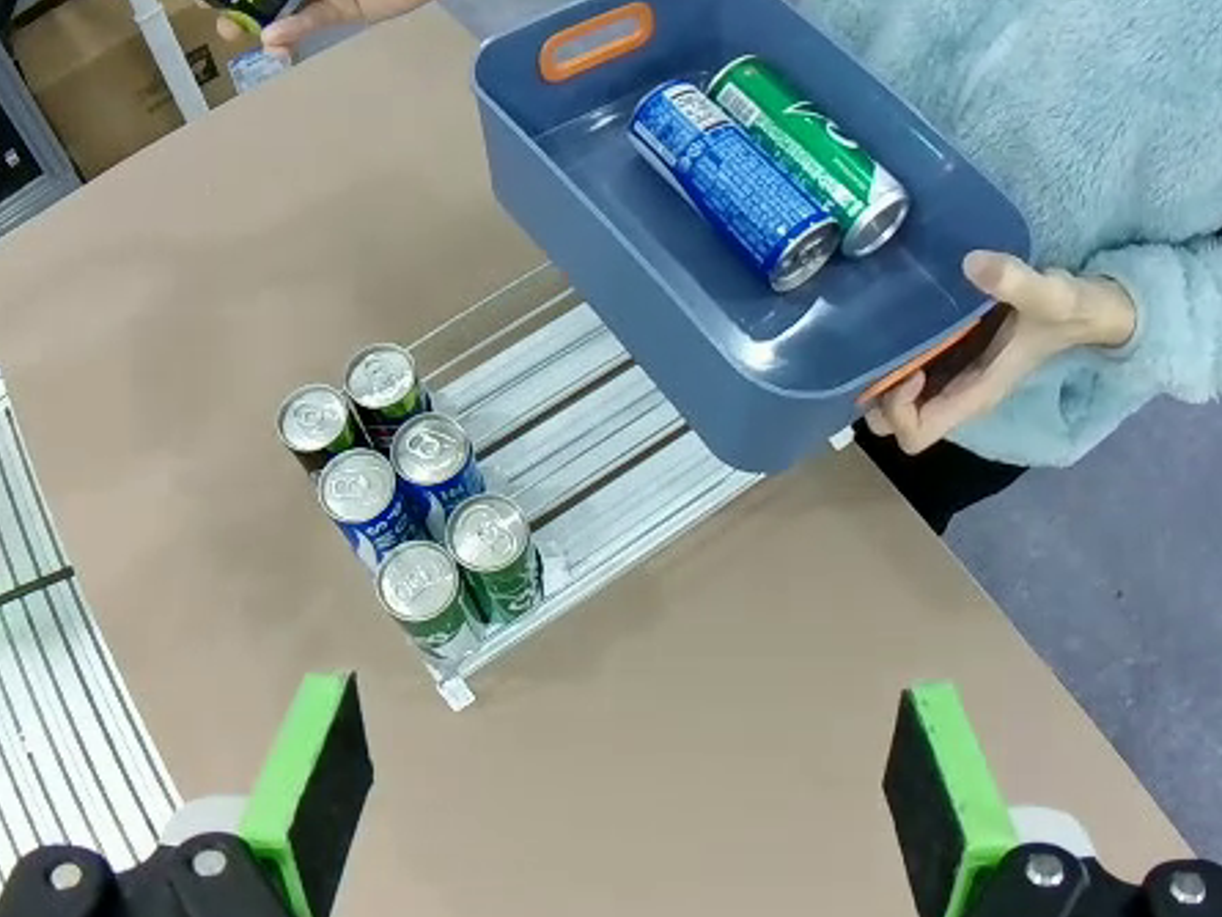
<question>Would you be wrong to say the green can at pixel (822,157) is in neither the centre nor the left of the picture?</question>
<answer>no</answer>
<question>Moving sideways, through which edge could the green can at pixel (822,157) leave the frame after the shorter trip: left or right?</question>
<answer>right</answer>
